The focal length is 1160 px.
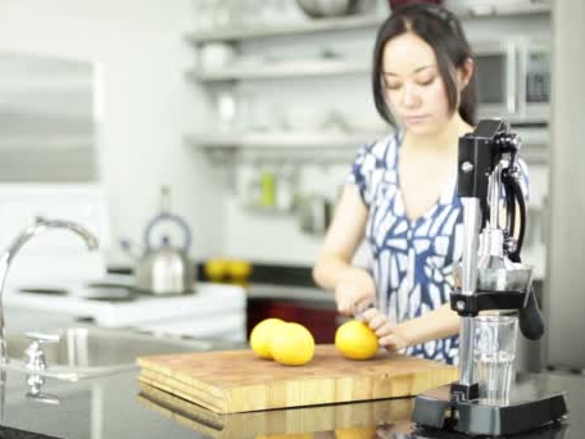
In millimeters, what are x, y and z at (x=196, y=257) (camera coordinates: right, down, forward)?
(-418, 166, 5059)

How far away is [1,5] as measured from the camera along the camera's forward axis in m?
4.05

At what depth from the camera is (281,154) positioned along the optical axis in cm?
500

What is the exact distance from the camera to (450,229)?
238 centimetres

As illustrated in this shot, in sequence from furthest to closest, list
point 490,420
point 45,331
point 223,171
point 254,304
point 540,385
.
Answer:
point 223,171
point 254,304
point 45,331
point 540,385
point 490,420

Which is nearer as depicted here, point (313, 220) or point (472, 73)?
point (472, 73)

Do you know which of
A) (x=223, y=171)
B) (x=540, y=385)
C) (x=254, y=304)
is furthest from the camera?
(x=223, y=171)

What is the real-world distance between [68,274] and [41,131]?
534 mm

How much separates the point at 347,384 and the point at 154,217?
9.19ft

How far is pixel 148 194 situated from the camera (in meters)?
4.74

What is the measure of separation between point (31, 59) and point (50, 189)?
48 cm

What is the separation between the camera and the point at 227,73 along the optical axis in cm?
479

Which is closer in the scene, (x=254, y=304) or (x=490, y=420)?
(x=490, y=420)

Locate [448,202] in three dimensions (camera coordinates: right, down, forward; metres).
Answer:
(0.32, -0.04, 2.39)

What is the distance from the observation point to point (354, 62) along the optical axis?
176 inches

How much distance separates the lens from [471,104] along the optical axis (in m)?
2.45

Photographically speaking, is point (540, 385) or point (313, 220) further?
point (313, 220)

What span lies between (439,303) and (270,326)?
21.1 inches

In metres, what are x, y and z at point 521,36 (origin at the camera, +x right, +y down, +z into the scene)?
(0.82, -0.66, 4.15)

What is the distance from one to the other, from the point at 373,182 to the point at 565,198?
40.8 inches

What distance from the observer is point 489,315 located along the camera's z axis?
1.66m

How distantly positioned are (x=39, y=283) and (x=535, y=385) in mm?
2513

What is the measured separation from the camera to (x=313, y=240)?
4.91m
